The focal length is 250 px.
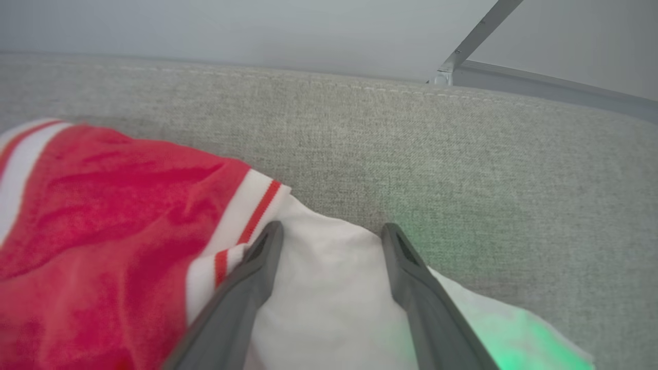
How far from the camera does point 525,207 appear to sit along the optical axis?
0.413 feet

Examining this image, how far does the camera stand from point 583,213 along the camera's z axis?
0.431ft

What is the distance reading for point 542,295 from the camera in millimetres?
124

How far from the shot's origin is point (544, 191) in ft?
0.419

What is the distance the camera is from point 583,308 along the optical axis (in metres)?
0.126

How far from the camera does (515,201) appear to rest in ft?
0.410

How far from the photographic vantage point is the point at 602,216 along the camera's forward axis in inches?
5.29

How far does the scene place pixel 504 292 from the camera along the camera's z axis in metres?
0.121

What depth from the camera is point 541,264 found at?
4.91 inches
